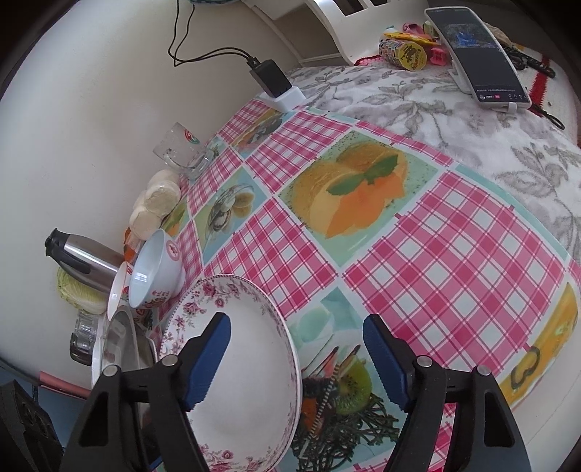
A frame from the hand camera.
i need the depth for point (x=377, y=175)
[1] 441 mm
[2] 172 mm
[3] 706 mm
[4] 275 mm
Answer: 2
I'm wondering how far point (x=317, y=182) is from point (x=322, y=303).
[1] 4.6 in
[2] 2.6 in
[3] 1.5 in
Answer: 1
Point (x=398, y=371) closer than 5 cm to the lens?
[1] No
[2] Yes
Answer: 1
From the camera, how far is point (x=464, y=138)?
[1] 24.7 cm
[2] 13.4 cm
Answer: 2
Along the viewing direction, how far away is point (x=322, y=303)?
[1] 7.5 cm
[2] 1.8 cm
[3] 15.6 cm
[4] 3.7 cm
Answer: 3
